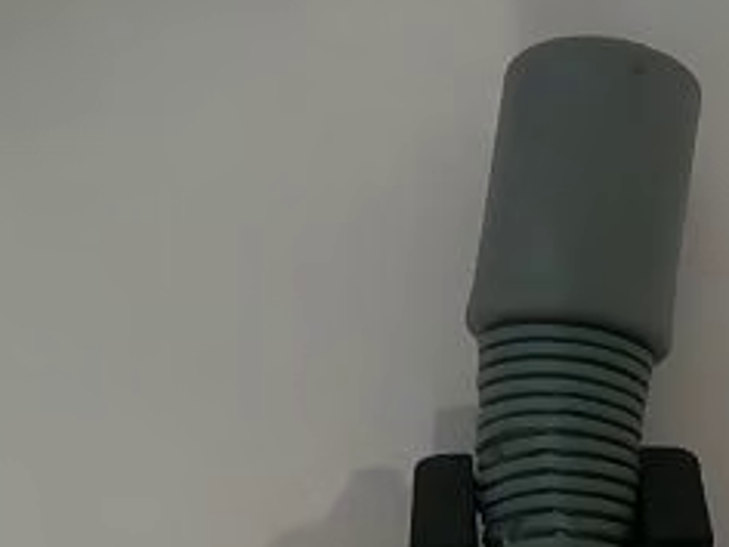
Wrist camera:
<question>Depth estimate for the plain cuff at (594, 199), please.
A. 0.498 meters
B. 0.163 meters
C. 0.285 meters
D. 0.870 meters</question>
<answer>B</answer>
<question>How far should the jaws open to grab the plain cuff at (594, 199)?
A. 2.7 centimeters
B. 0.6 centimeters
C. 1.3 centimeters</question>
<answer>A</answer>
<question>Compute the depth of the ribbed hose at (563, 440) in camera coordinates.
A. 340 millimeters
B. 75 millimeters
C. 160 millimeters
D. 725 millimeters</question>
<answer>C</answer>
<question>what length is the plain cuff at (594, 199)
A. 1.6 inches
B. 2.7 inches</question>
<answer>A</answer>
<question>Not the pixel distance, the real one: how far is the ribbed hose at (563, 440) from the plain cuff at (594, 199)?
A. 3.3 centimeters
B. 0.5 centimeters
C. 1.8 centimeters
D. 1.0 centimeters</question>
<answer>A</answer>
